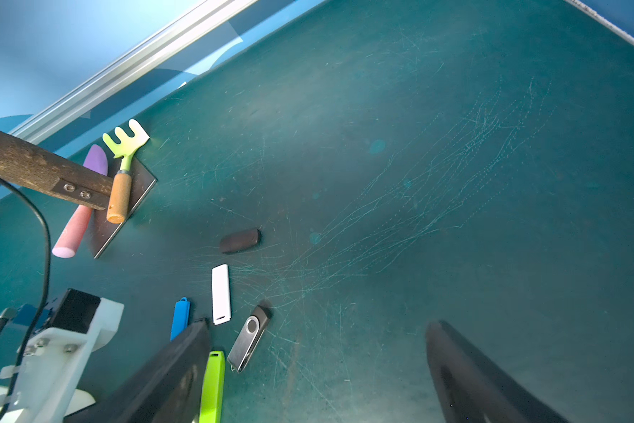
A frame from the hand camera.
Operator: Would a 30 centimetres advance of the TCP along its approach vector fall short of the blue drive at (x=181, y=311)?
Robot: No.
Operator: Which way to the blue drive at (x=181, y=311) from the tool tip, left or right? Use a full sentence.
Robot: Compared with the jaws, the blue drive at (x=181, y=311) is off to the left.
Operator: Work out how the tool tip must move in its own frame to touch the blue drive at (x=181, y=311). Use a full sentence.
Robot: In the tool frame, the offset from the fingertips to the blue drive at (x=181, y=311) is 15.3 centimetres to the left, 14.0 centimetres down and 13.7 centimetres forward.
